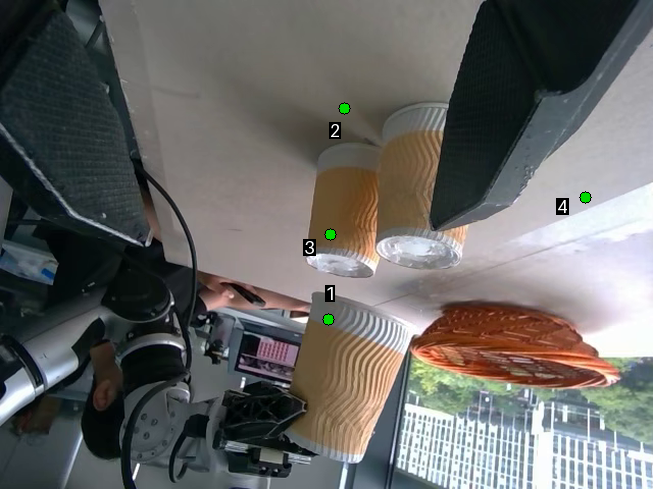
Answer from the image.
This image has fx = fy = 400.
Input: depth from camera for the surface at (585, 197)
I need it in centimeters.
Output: 28.0cm.
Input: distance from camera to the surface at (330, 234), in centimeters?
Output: 28.2cm.
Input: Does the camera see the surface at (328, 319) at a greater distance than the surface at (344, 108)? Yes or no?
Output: Yes.
